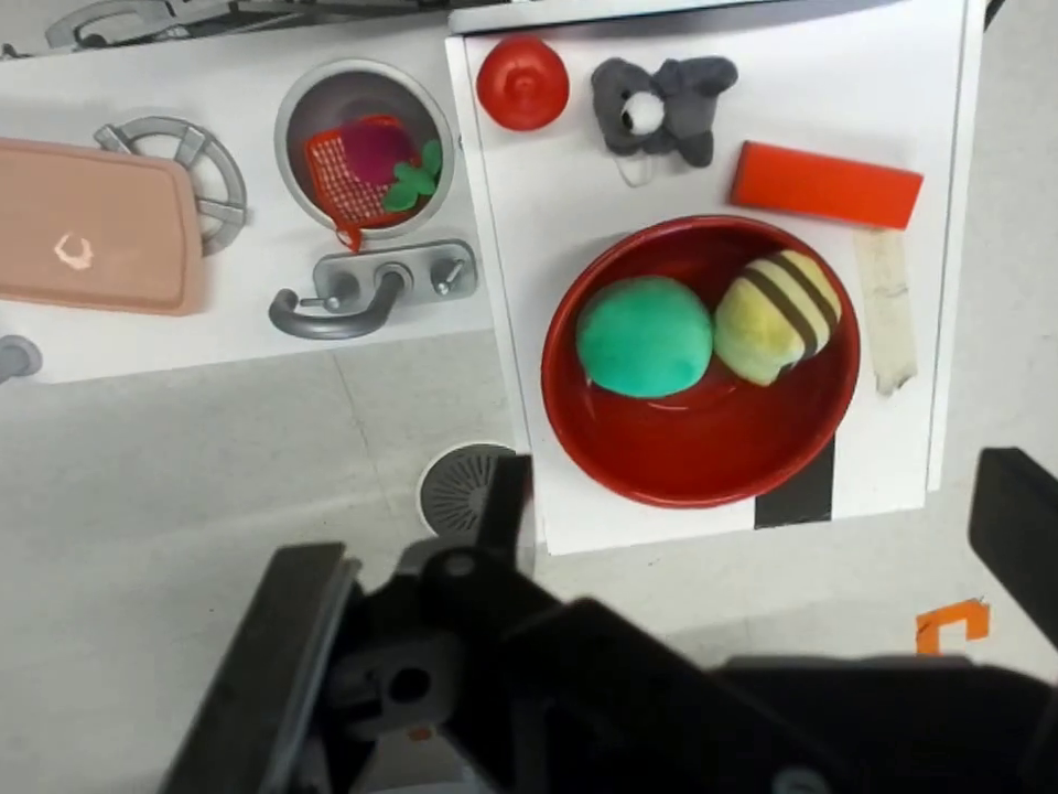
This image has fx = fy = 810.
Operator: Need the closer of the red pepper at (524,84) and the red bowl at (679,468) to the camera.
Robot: Comparing how far the red pepper at (524,84) and the red bowl at (679,468) are from the camera, the nearer is the red pepper.
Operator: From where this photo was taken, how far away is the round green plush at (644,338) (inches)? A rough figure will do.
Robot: The camera is separated from the round green plush at (644,338) by 15 inches.
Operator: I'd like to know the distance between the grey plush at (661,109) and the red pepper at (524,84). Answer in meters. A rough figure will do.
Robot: Measured in 3D, the distance from the grey plush at (661,109) to the red pepper at (524,84) is 0.06 meters.
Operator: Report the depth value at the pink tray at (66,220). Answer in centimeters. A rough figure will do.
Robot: From the viewpoint of this photo, the pink tray at (66,220) is 74 centimeters away.
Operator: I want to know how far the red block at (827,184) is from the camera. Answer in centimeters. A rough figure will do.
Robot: Along the camera's viewing axis, the red block at (827,184) is 40 centimeters out.
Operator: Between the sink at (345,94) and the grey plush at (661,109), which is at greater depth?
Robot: Between the sink at (345,94) and the grey plush at (661,109), the greater distance from the camera belongs to the sink.
